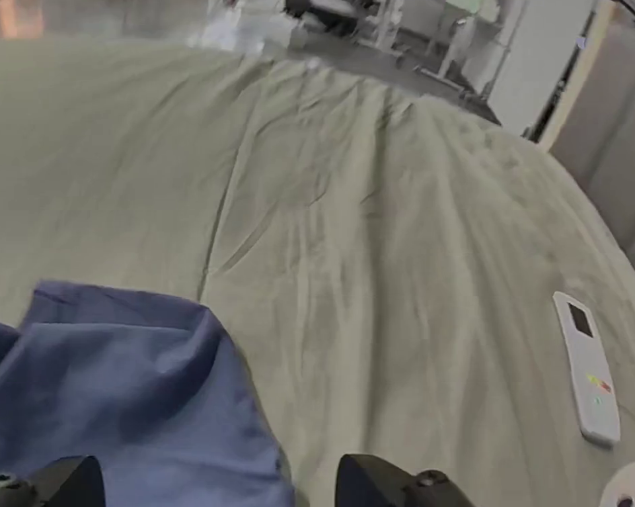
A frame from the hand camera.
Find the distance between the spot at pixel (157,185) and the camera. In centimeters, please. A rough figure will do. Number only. 25
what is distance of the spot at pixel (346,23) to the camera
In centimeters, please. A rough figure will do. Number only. 318
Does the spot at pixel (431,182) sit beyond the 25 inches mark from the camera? no
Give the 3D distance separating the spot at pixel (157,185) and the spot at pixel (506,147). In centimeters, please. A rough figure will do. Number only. 58
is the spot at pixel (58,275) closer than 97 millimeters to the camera no
